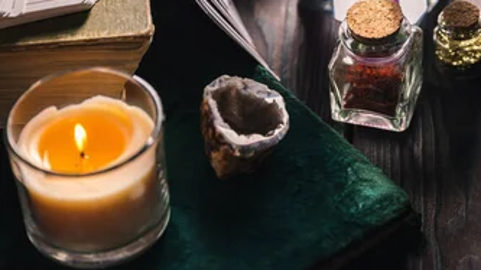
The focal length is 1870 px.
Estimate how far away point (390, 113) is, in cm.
75.6
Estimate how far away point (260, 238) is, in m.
0.703
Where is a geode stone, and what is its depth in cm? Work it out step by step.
Location: (240, 123)
Endpoints: (233, 173), (247, 78)
Apparent size = √((247 - 233)² + (173 - 78)²) = 96 px
Real size ≈ 3.7 cm
Distance = focal length × real size / apparent size = 1870 × 3.7 / 96 = 72.1 cm
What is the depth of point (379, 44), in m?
0.736
